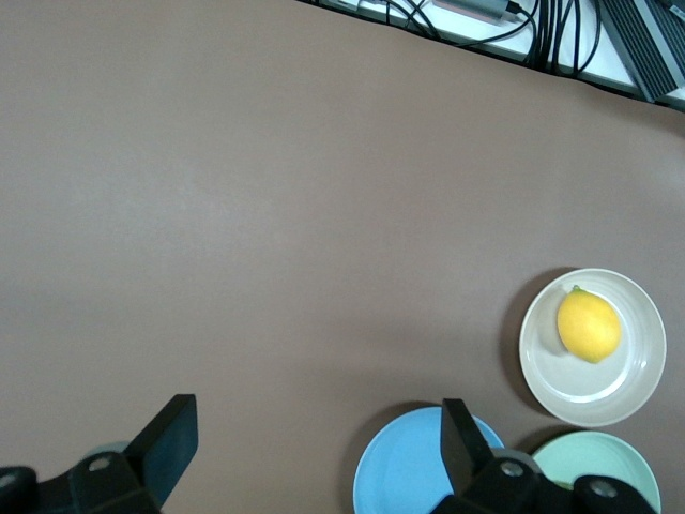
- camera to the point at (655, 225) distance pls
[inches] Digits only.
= 22.0
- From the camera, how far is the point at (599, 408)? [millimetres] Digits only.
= 527
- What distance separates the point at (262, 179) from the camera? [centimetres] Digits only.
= 50.8
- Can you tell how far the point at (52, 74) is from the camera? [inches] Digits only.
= 19.2
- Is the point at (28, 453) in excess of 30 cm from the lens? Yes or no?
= Yes
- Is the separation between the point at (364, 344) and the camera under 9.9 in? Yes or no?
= No
